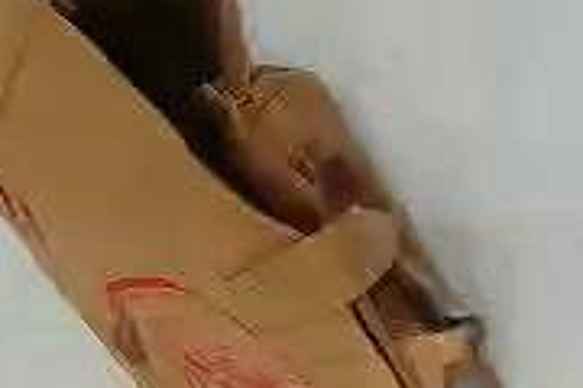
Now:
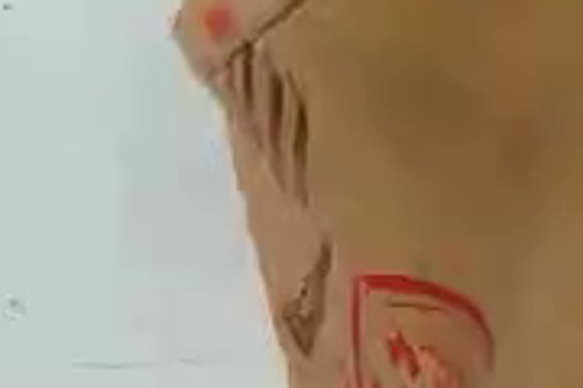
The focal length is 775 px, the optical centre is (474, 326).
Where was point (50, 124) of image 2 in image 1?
hidden
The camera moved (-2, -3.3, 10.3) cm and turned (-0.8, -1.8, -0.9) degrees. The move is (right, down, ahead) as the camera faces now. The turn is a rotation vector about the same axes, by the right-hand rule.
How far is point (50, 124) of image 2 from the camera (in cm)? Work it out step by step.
Match in image 1: hidden, so can't triangulate
Depth by eye ≈ 34.0 cm
